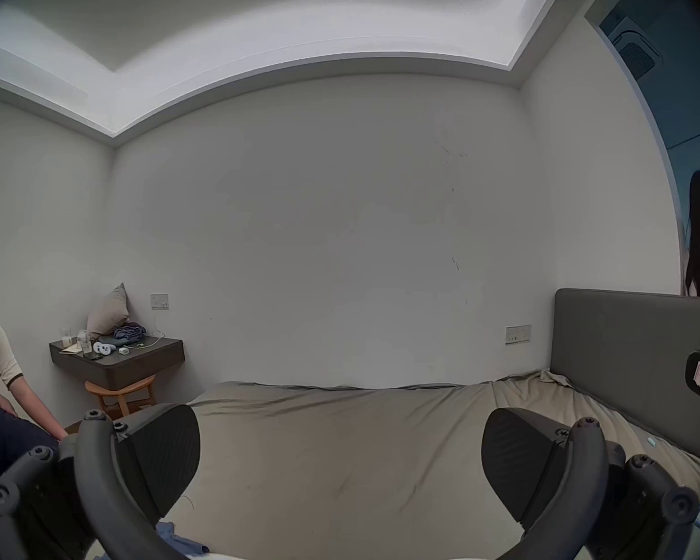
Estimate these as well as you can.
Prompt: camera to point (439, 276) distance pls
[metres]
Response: 1.23 m

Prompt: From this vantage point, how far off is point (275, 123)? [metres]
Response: 1.28 m

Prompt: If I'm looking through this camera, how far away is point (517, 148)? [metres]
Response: 1.18 m

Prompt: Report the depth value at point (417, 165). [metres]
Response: 1.23 m

